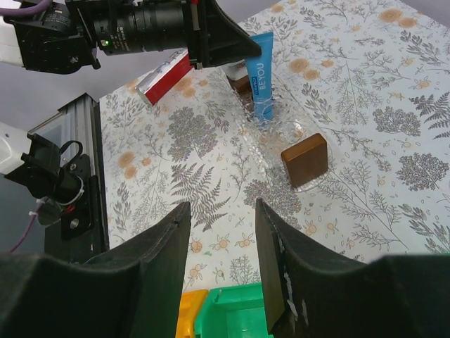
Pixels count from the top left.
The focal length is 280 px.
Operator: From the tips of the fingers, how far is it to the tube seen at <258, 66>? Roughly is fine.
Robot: 30 centimetres
